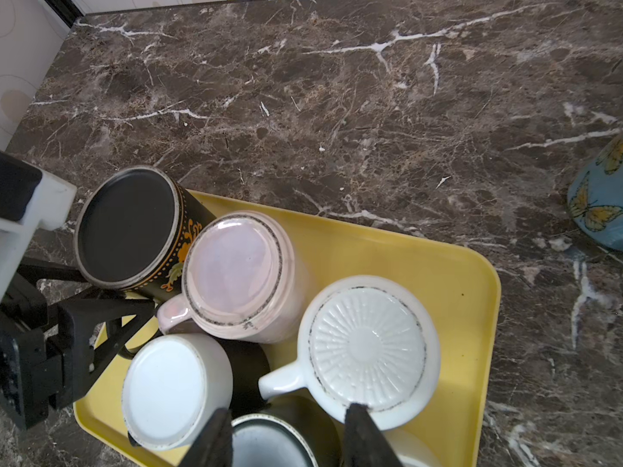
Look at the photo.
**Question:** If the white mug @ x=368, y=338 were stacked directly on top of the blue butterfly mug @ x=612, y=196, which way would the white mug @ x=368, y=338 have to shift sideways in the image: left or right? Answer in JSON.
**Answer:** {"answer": "right"}

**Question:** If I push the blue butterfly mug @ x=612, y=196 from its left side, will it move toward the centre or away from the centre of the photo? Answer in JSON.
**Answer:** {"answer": "away from the centre"}

